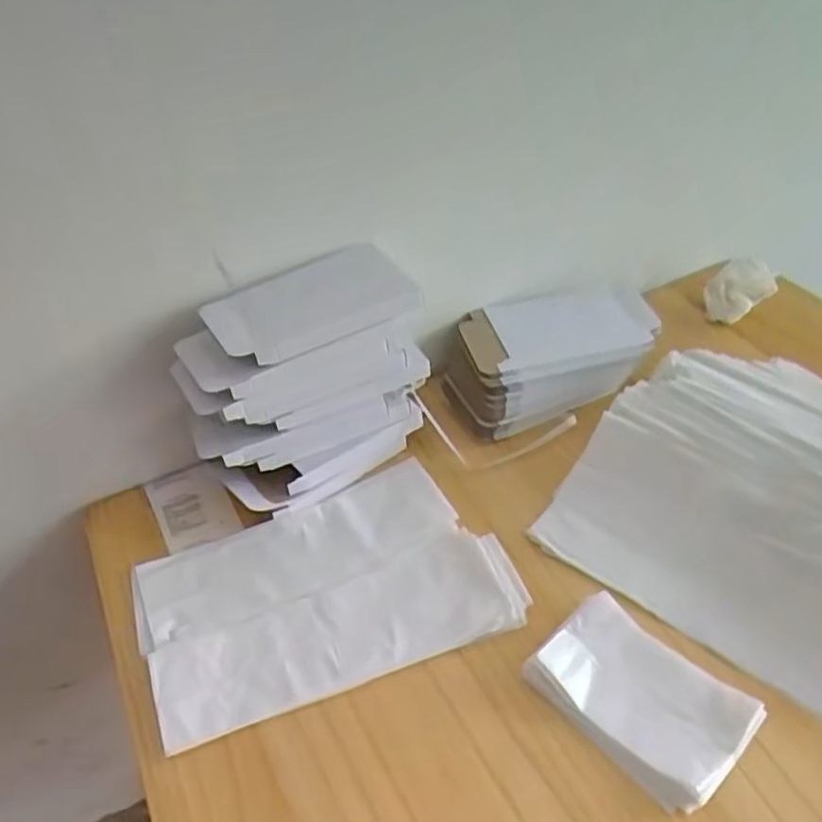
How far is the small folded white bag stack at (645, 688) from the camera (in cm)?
45.5
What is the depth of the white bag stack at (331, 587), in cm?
53.9
